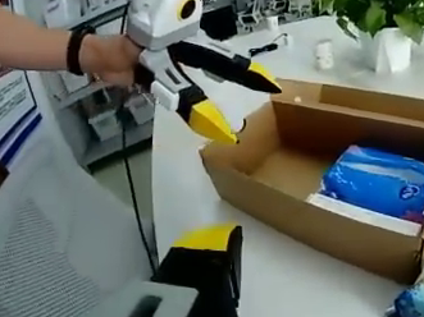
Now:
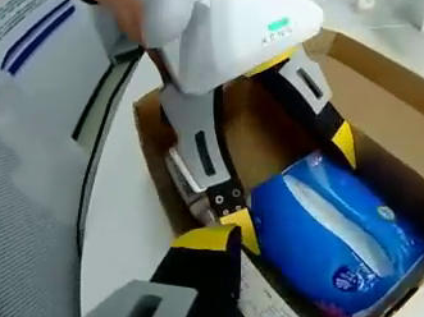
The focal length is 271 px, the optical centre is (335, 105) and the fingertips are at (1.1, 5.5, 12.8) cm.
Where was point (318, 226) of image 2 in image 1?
[374, 176]
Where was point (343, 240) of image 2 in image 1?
[393, 176]
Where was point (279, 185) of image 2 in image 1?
[337, 168]
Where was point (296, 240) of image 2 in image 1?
[365, 191]
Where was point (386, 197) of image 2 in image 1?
[404, 153]
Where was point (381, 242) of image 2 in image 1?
[414, 169]
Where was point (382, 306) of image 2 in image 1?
out of view
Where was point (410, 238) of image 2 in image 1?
out of view
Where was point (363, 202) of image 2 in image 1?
[392, 157]
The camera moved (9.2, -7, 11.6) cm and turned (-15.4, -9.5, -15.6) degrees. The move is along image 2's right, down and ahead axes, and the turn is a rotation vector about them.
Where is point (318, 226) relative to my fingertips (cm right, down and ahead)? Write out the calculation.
Match in image 1: (374, 176)
Lens distortion: large, but it has little effect on this depth
With the camera's turn undone = (374, 176) rotated by (15.4, 9.5, 15.6) degrees = (408, 117)
Shift in y = 117 - 226 = -109 px
Pixels from centre = 117 - 105 = 12 px
Depth = (focal length * move down - pixels from centre * move ahead) / shift = (271 * (-7) - 12 * 11.6) / (-109) = (-1897 - 139.2) / (-109) = -2036.2 / (-109) = 18.7 cm
Right of the camera ~ -1.3 cm
Down from the camera ~ 9.0 cm
Offset = (right, down, depth) - fingertips = (-1.3, 9.0, 18.7) - (1.1, 5.5, 12.8) = (-2.4, 3.5, 5.9) cm
Between the fingers? no
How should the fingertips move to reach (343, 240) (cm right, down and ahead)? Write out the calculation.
Match in image 1: (393, 176)
Lens distortion: large, but it has little effect on this depth
With the camera's turn undone = (393, 176) rotated by (15.4, 9.5, 15.6) degrees = (426, 123)
Shift in y = 123 - 240 = -117 px
Pixels from centre = 123 - 105 = 18 px
Depth = (focal length * move down - pixels from centre * move ahead) / shift = (271 * (-7) - 18 * 11.6) / (-117) = (-1897 - 208.8) / (-117) = -2105.8 / (-117) = 18.0 cm
Right of the camera ~ 0.6 cm
Down from the camera ~ 9.9 cm
Offset = (right, down, depth) - fingertips = (0.6, 9.9, 18.0) - (1.1, 5.5, 12.8) = (-0.5, 4.4, 5.2) cm
Between the fingers? no
